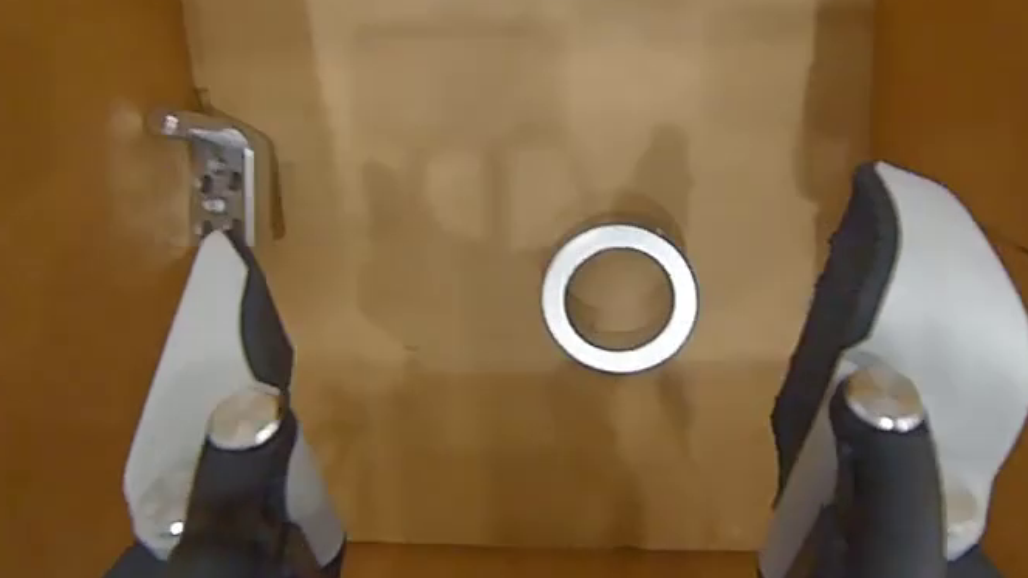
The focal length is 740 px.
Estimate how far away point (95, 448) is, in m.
0.19
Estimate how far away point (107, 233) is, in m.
0.20
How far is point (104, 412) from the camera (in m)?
0.19
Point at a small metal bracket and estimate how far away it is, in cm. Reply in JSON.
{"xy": [233, 163], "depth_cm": 23.5}
